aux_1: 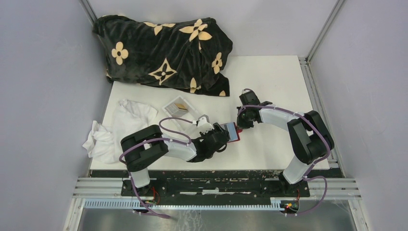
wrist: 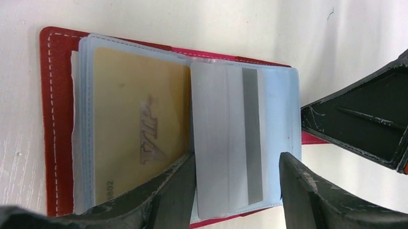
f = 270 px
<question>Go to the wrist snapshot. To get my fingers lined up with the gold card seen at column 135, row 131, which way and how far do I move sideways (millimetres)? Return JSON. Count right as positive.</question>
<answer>{"right_mm": -46}</answer>
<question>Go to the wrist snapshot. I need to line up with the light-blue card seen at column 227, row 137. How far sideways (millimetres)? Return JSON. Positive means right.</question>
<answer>{"right_mm": -5}</answer>
